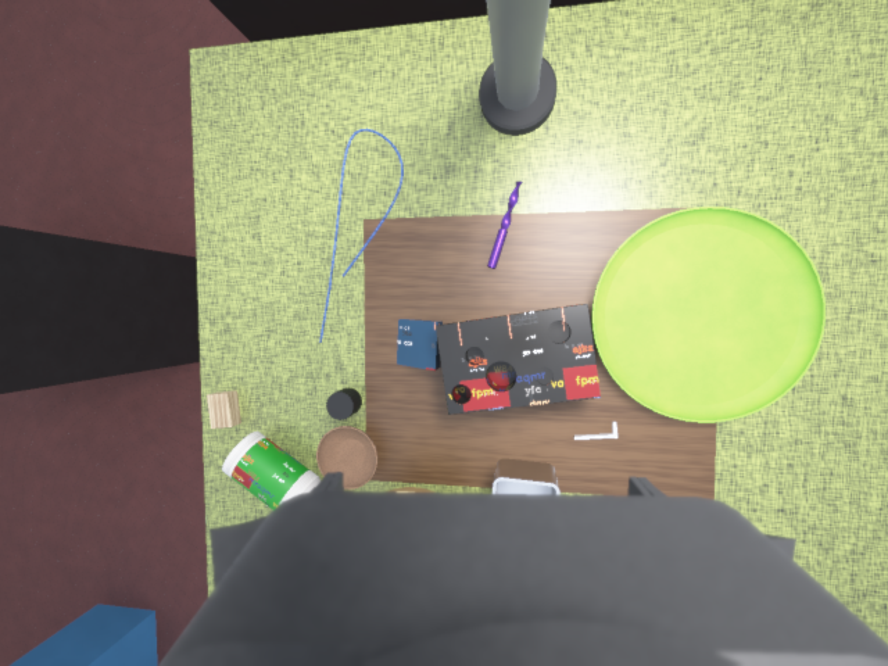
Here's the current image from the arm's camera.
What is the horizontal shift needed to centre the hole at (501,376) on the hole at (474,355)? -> 3.6 cm.
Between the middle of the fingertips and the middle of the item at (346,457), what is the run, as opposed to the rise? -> 24.8 cm.
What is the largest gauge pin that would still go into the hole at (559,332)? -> 2.4 cm.
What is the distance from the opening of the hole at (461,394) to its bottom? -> 3.9 cm.
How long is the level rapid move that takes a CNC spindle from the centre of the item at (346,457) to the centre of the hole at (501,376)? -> 23.0 cm.
